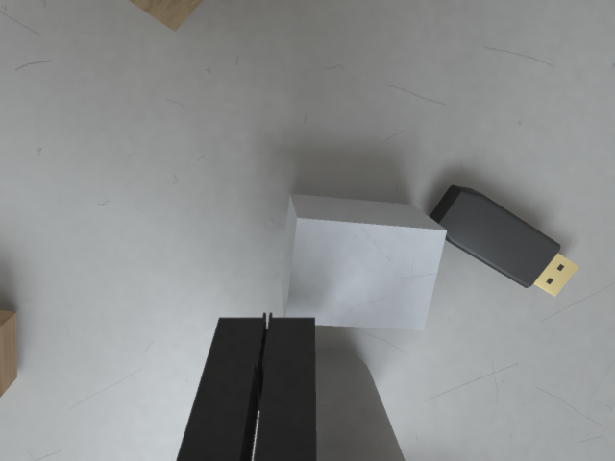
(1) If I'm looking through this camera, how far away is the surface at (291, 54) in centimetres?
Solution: 11.1 cm
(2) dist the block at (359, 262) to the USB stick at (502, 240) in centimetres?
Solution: 4.8 cm
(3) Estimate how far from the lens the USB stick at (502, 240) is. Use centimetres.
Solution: 12.5 cm
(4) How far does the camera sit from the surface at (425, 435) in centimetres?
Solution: 15.8 cm
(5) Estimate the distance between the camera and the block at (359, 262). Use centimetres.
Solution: 10.6 cm
